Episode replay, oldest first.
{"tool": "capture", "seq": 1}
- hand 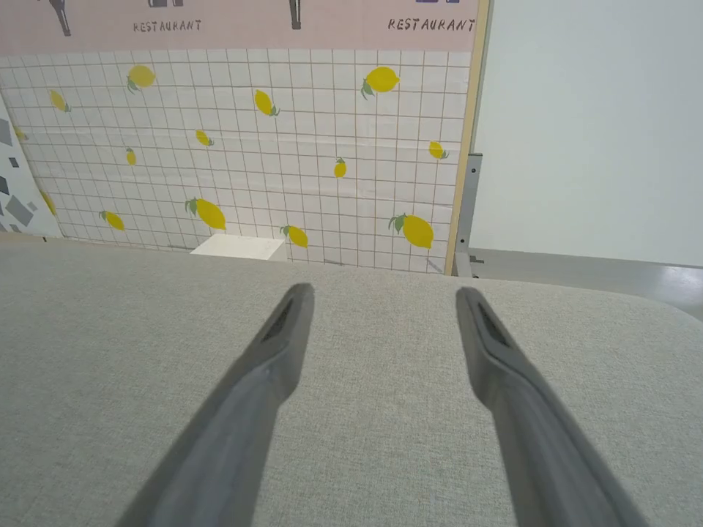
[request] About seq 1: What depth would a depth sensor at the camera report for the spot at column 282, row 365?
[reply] 3.4 inches
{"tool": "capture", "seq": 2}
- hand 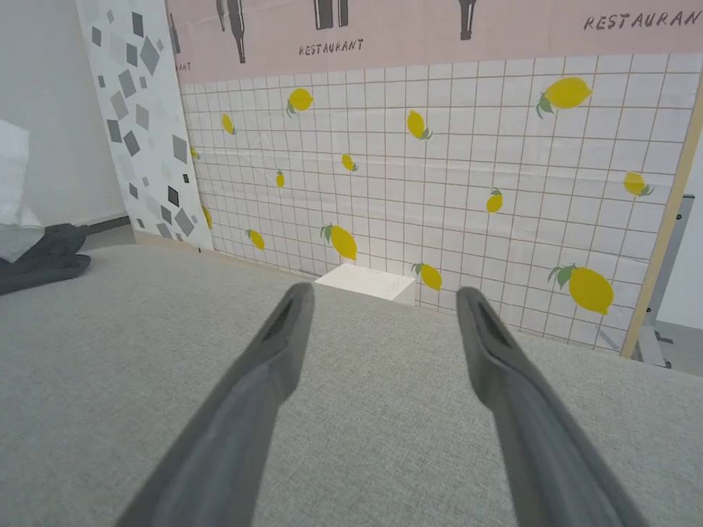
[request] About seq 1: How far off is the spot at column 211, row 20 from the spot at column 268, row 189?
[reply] 15.7 inches
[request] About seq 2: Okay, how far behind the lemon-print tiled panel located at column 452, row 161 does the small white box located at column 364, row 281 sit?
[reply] 6.0 inches
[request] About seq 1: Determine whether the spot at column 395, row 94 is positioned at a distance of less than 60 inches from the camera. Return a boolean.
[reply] true
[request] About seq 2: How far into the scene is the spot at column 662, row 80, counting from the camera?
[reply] 20.7 inches
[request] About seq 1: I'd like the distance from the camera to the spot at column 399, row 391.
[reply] 11.2 inches
